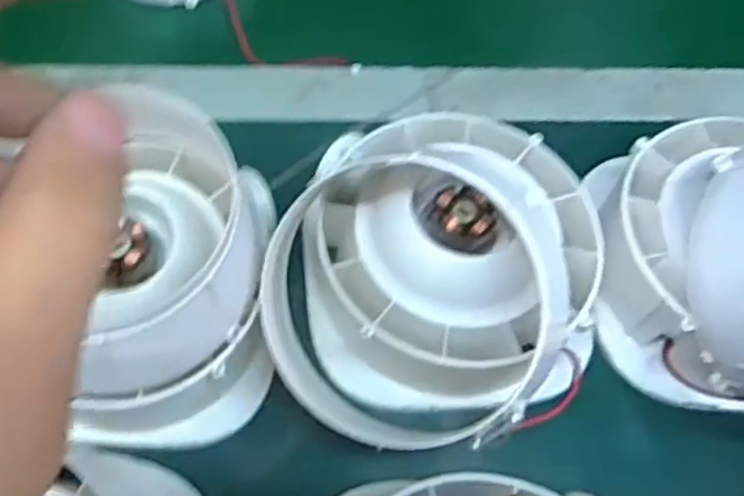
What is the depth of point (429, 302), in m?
0.31
